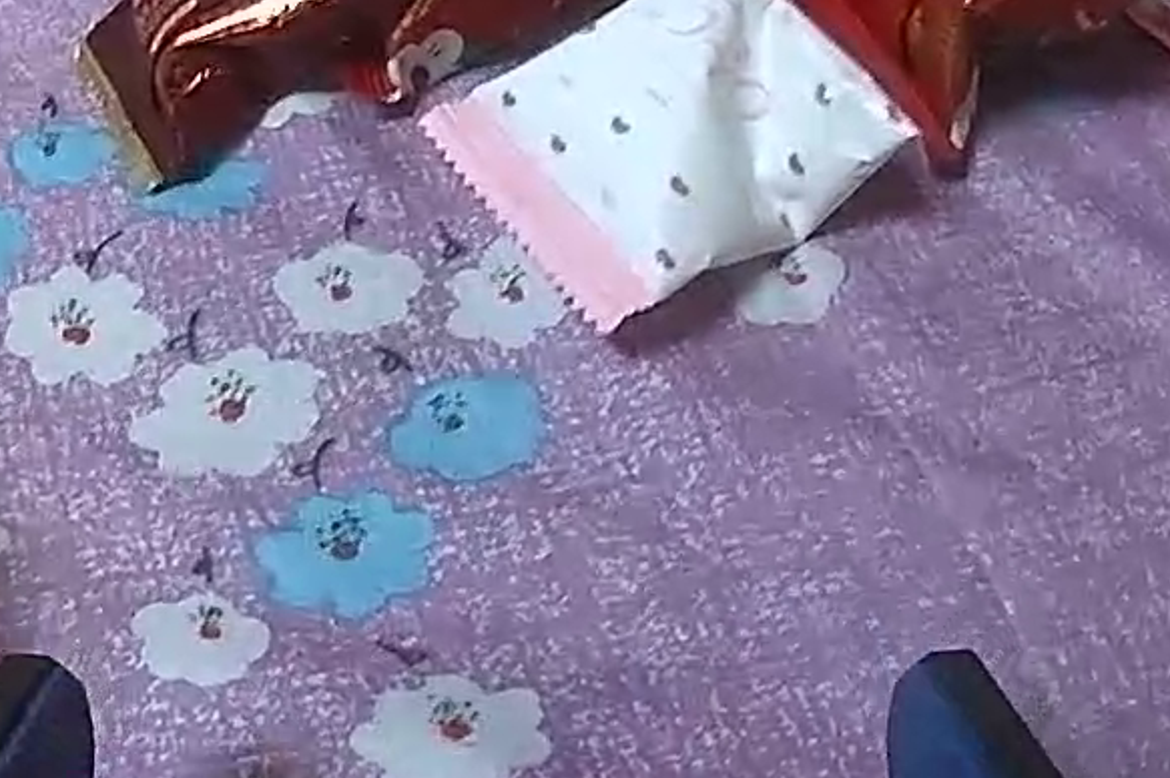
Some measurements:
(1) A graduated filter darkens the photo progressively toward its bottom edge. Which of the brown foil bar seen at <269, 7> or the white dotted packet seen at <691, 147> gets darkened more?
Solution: The white dotted packet.
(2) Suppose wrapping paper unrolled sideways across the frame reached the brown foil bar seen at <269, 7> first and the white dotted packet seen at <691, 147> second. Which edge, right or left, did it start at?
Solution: Left.
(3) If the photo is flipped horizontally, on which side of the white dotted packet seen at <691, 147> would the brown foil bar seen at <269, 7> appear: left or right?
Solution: Right.
